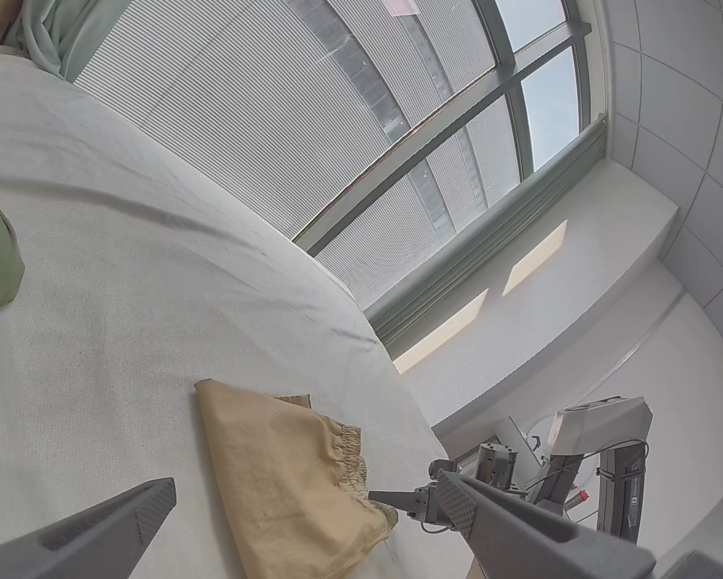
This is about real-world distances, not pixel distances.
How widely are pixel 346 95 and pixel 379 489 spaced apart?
1474mm

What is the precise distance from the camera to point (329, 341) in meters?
0.773

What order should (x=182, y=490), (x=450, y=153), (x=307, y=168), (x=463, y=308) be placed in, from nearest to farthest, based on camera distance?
(x=182, y=490) → (x=307, y=168) → (x=450, y=153) → (x=463, y=308)

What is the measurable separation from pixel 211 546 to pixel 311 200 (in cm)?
149.9

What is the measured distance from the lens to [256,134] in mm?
1110

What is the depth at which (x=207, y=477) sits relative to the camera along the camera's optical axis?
0.203 metres

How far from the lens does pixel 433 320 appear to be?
226.0cm

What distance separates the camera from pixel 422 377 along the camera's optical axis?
6.968ft

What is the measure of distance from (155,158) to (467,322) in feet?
6.988

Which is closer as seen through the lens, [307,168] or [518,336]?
[307,168]

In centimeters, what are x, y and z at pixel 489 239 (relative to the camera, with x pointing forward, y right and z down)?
(204.4, 93.7, -37.9)

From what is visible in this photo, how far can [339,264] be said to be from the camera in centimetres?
169.2

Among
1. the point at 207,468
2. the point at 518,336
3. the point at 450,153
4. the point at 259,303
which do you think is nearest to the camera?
the point at 207,468

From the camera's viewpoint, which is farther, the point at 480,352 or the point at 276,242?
the point at 480,352

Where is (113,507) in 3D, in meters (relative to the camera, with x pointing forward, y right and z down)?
(0.040, -0.062, 0.055)

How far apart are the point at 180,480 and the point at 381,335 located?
6.674 ft

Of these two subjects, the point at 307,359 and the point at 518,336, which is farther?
the point at 518,336

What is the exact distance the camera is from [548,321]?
6.122 feet

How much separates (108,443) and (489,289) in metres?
2.352

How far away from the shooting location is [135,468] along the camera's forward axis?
0.491 feet

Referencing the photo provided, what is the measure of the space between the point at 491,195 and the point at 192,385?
7.253 feet

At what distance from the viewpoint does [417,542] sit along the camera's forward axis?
1.347 feet

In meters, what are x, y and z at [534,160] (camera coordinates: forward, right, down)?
(2.012, 1.352, -1.018)
